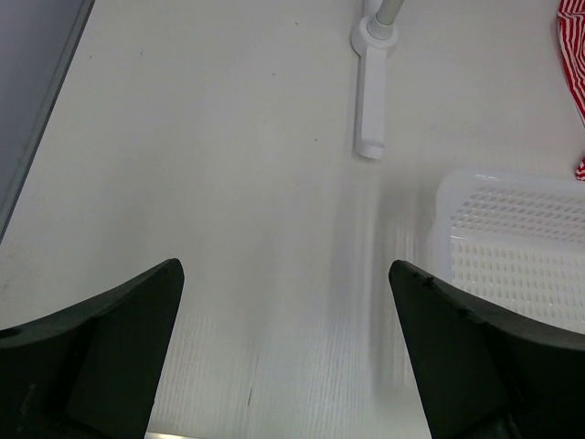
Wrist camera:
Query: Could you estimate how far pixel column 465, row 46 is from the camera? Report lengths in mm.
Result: 511 millimetres
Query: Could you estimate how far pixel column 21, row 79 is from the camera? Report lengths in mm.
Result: 412 millimetres
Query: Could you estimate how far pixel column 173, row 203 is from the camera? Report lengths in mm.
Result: 399 millimetres
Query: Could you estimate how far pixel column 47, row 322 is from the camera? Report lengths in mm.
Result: 82 millimetres
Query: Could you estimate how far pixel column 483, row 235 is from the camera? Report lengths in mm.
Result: 420 millimetres
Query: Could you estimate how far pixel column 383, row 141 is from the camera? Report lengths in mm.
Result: 428 millimetres
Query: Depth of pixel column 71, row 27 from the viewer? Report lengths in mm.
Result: 461 millimetres
